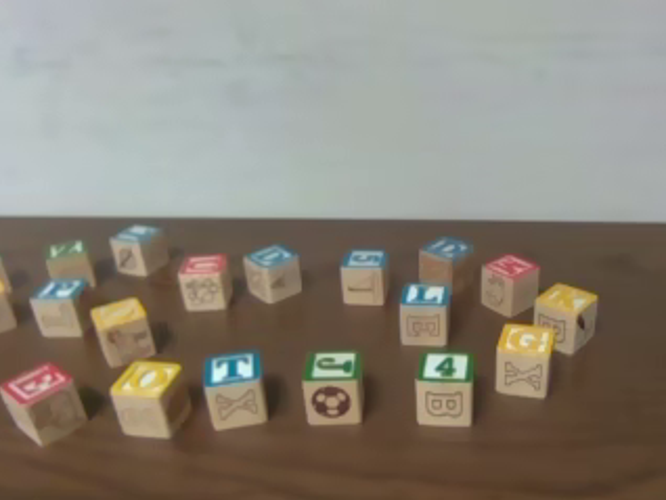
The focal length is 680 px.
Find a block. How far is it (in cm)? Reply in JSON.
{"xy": [38, 394], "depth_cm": 35.7}
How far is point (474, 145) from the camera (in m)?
0.58
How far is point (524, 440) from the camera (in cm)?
36.1
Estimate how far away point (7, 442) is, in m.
0.37
